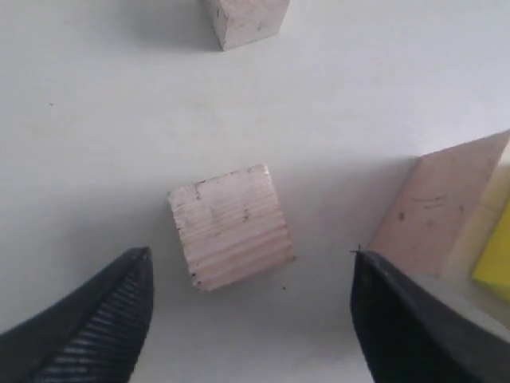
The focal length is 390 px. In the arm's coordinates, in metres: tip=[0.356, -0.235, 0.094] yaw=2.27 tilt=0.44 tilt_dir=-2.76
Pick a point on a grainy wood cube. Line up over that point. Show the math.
Grainy wood cube: pixel (234, 235)
Where the gripper would land: (236, 249)
Error right in the picture ≈ -0.001 m
Error up in the picture ≈ 0.006 m
Picture right, in the arm's axes = (cos(yaw), sin(yaw)) = (cos(2.27), sin(2.27)) = (-0.644, 0.765)
Picture up, in the arm's axes = (-sin(yaw), cos(yaw)) = (-0.765, -0.644)
Move = error right × picture right + error up × picture up = -0.001 × (-0.644, 0.765) + 0.006 × (-0.765, -0.644) = (-0.004, -0.005) m
New position = tip + move = (0.356, -0.235) + (-0.004, -0.005) = (0.352, -0.240) m
Length of the move = √((-0.004)² + (-0.005)²) = 0.006 m
Already lined up (within 0.02 m)? 0.006 < 0.02, so yes
